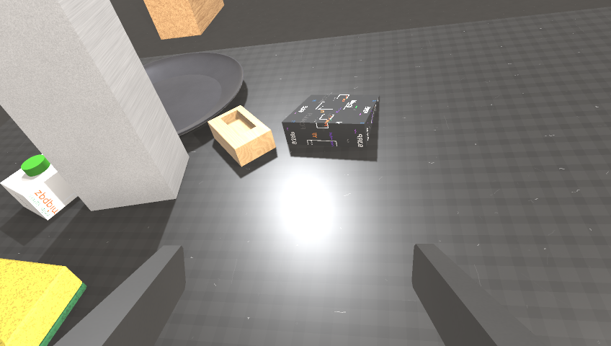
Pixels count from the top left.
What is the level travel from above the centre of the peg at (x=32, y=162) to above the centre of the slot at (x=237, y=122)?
9 inches.

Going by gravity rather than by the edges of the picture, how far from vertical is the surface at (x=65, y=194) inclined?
0°.

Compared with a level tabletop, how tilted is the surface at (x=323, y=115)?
17°.

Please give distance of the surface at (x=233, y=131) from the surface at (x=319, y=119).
4 inches.

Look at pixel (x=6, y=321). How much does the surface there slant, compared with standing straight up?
90°.

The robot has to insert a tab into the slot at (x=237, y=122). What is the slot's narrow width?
1 inch.

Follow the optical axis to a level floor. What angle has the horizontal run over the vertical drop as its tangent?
48°.

